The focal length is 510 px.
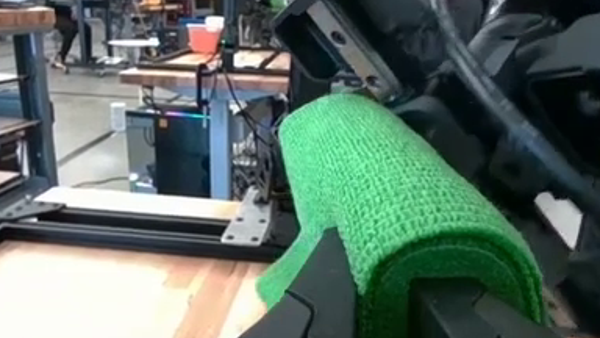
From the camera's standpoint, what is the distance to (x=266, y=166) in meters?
0.61

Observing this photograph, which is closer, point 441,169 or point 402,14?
point 441,169

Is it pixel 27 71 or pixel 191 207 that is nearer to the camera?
pixel 191 207

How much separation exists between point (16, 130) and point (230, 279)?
138.3cm

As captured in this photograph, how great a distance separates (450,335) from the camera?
0.06 m

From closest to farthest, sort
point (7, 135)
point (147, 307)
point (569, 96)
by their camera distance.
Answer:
point (569, 96), point (147, 307), point (7, 135)

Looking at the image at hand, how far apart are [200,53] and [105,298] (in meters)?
2.08

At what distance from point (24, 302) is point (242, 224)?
0.26 meters

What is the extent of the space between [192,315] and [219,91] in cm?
169.3

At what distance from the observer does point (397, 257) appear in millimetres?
79

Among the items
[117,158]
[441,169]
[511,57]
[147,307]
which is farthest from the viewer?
[117,158]

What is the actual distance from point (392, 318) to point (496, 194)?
124 millimetres

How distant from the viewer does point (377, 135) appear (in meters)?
0.12

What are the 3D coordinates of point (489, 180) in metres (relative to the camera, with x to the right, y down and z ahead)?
(0.071, 0.004, 0.186)

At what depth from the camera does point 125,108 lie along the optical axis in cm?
250.8

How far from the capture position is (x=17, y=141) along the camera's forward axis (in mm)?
1718

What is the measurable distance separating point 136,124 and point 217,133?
1.718ft

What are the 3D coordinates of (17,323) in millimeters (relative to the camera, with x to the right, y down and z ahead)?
(-274, 150, 502)

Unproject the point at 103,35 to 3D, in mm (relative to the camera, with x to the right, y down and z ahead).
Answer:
(-1915, -1310, 5008)

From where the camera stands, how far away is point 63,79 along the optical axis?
5.47 meters

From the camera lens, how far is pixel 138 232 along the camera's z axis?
653mm

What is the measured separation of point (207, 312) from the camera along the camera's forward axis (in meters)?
0.53
